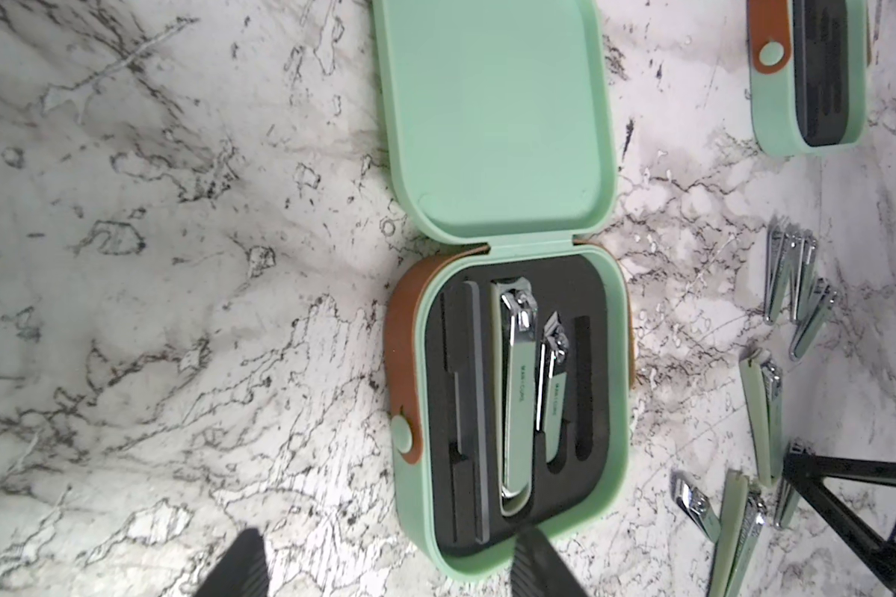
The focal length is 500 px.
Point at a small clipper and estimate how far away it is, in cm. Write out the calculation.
Pixel: (556, 344)
Opposite edges: (545, 459), (558, 316)
Apparent size = √((558 - 545)² + (459 - 316)²) = 144 px
Actual size ≈ 5.3 cm
Depth = focal length · actual size / apparent size = 500 · 5.3 / 144 = 18.4 cm
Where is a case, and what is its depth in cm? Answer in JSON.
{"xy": [486, 16], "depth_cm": 18.8}
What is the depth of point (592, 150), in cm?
22.0
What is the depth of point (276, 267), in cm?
15.2
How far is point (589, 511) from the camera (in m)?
0.206
